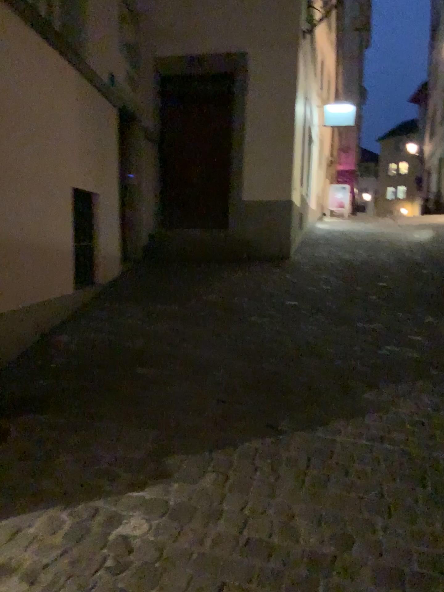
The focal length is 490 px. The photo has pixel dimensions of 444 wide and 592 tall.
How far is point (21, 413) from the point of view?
2586mm

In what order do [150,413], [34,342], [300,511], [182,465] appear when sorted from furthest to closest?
[34,342], [150,413], [182,465], [300,511]

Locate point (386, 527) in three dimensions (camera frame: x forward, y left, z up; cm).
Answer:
(179, -61, -87)

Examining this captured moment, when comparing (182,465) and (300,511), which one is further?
(182,465)

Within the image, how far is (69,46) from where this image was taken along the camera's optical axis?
4.32 m

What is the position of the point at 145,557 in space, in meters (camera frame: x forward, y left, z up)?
(1.65, 0.25, -0.91)

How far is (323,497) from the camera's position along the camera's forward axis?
6.37ft

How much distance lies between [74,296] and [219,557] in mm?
3524

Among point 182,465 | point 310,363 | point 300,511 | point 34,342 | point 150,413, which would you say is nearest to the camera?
point 300,511

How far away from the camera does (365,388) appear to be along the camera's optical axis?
2.90 m

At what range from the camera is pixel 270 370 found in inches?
125

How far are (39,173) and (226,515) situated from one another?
9.91 ft

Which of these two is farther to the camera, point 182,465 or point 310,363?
point 310,363

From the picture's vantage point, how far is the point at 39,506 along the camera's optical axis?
73.9 inches

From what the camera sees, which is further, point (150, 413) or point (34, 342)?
point (34, 342)

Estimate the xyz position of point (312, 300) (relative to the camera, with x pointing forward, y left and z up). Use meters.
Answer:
(4.80, -0.90, -0.11)

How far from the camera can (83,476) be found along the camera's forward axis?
2.06 metres

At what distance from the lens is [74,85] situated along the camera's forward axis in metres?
4.59

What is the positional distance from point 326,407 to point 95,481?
129cm

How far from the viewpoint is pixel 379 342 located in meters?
3.67

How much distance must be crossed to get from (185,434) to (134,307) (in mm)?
2255

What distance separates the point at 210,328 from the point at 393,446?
6.38ft

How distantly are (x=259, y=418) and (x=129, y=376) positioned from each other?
92cm
